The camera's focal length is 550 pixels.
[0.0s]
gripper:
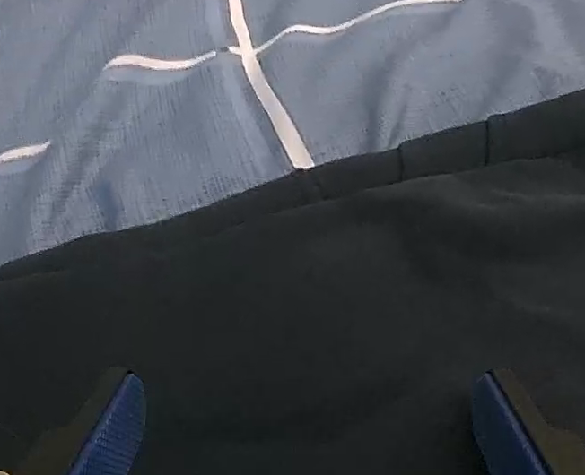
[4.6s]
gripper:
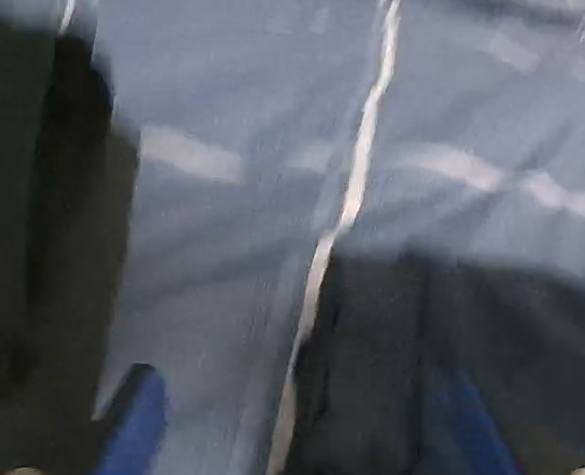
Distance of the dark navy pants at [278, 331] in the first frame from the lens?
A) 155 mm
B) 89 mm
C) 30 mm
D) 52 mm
A
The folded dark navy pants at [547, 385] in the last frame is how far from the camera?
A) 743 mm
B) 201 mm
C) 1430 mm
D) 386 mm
B
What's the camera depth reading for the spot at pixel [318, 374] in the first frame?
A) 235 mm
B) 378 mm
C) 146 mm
C
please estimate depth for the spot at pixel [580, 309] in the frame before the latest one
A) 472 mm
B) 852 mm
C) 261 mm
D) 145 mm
D
